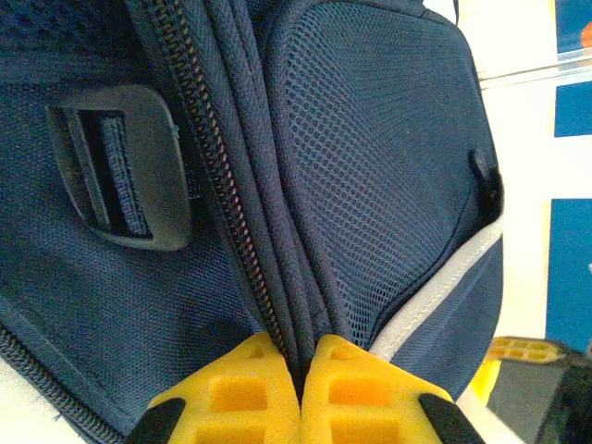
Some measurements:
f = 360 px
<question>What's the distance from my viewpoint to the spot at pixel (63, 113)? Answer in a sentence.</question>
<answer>The camera depth at the spot at pixel (63, 113) is 8.3 cm.</answer>
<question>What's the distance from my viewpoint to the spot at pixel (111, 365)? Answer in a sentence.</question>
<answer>The camera depth at the spot at pixel (111, 365) is 10.2 cm.</answer>
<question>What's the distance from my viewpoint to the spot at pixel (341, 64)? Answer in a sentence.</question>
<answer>The camera depth at the spot at pixel (341, 64) is 10.8 cm.</answer>
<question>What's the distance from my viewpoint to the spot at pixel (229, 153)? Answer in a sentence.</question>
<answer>The camera depth at the spot at pixel (229, 153) is 7.3 cm.</answer>
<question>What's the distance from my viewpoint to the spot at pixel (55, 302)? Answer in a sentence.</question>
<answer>The camera depth at the spot at pixel (55, 302) is 9.7 cm.</answer>
